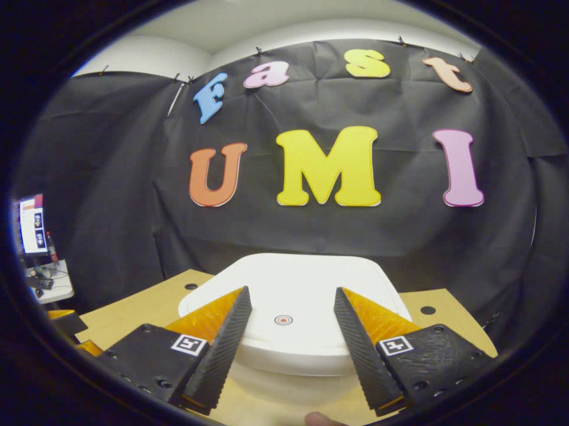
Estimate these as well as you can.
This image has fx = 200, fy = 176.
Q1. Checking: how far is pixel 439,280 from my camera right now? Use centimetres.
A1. About 47.2 centimeters.

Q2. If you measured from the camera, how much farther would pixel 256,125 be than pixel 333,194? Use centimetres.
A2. About 9.6 centimeters.

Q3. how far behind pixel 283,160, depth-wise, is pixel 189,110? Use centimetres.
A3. About 20.1 centimeters.

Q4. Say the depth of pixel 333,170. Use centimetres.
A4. About 59.7 centimeters.

